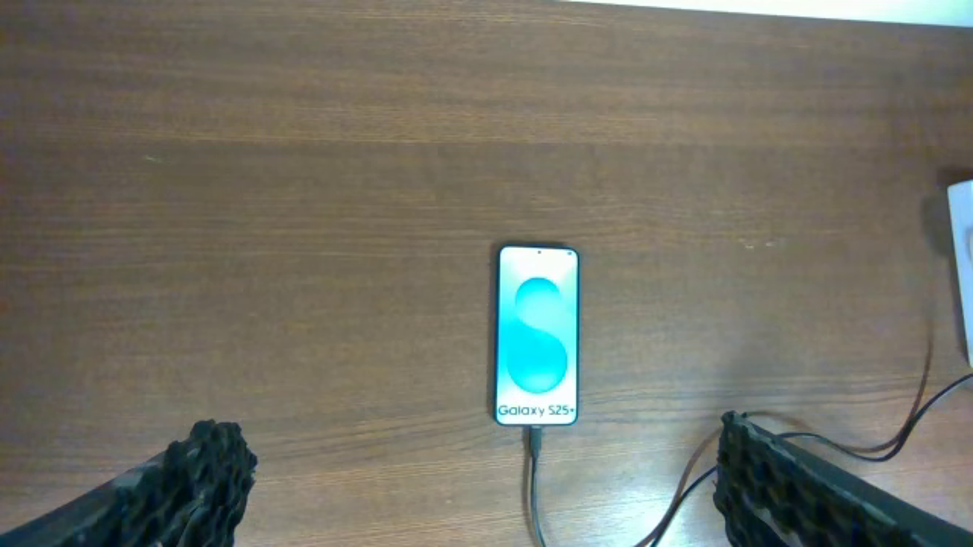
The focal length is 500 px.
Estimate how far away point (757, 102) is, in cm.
52.0
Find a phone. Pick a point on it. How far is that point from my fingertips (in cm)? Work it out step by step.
Where the fingertips would meet: pixel (482, 448), depth ≈ 9.5 cm
Phone: pixel (535, 268), depth ≈ 44.8 cm
Forward = object depth - fingertip depth = 44.8 - 9.5 = 35.3 cm
Right of the fingertips ≈ 4.5 cm
Down from the fingertips ≈ -3.9 cm
Straight-line distance = sqrt(forward^2 + right^2 + down^2) = sqrt(35.3^2 + 4.5^2 + (-3.9)^2) = 35.8 cm
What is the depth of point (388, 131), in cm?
44.6
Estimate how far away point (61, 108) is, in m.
0.400
